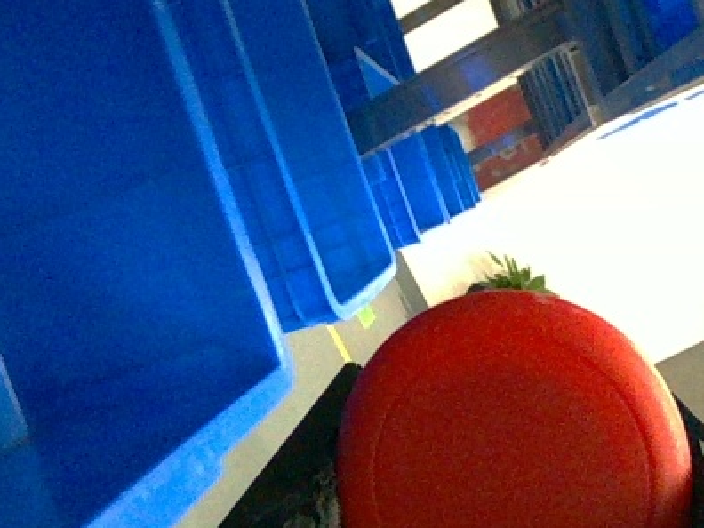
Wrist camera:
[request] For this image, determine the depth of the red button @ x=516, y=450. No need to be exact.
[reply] Around 73 millimeters
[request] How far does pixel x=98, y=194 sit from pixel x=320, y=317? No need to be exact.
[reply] Around 212 millimeters
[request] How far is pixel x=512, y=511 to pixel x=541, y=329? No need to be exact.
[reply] Around 19 millimeters
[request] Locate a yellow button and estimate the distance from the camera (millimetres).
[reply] Not in the image
